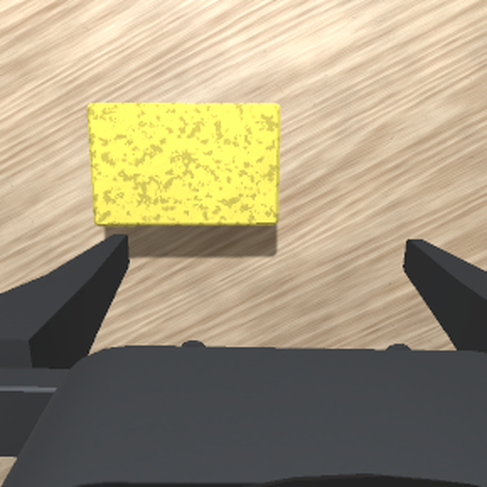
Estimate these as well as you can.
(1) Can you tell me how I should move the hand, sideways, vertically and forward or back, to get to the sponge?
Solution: Left: 3.8 cm, up: 1.0 cm, forward: 9.5 cm.
